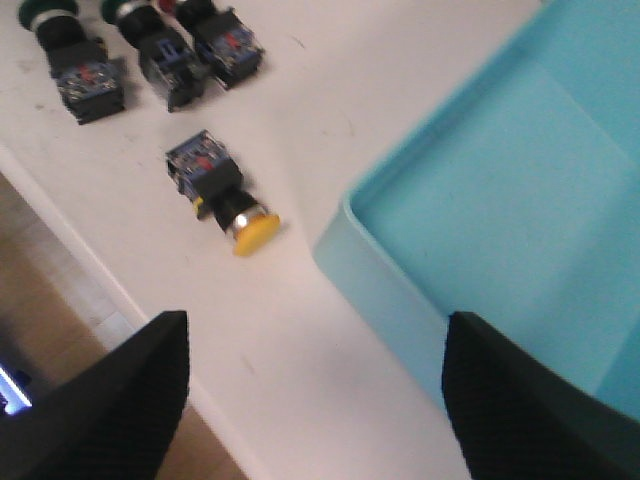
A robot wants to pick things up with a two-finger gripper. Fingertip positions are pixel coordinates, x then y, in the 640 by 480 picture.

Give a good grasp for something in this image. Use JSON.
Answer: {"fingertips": [[181, 225], [253, 178]]}

